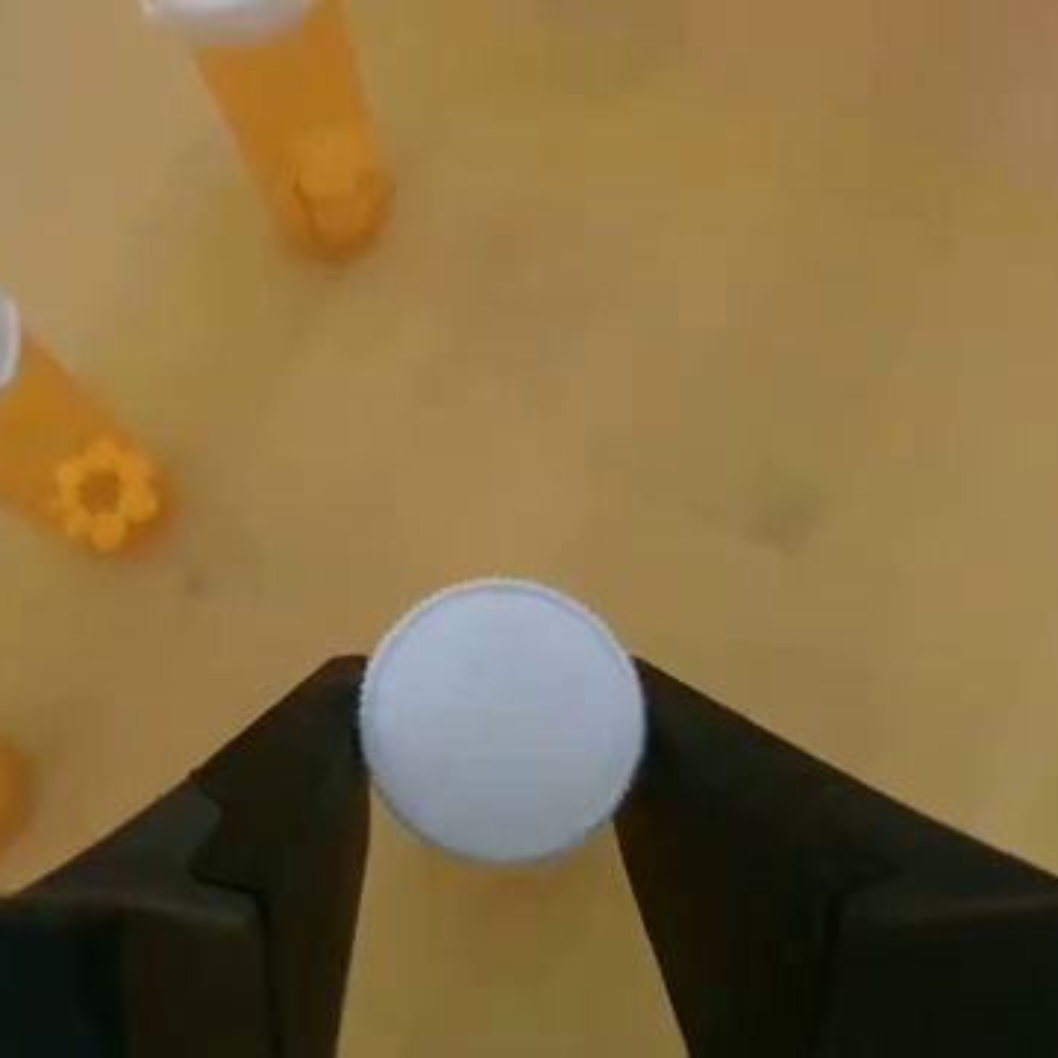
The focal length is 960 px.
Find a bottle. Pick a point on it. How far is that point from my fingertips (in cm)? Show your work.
Where the fingertips would meet: at (493, 704), depth ≈ 11.0 cm
Bottle: at (504, 721), depth ≈ 8.8 cm
Ahead = object depth - fingertip depth = 8.8 - 11.0 = -2.2 cm
Right of the fingertips ≈ -0.1 cm
Down from the fingertips ≈ -0.2 cm
Straight-line distance = sqrt(ahead^2 + right^2 + down^2) = sqrt((-2.2)^2 + (-0.1)^2 + (-0.2)^2) = 2.2 cm
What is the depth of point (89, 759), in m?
0.16
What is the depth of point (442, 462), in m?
0.16
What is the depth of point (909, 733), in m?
0.14
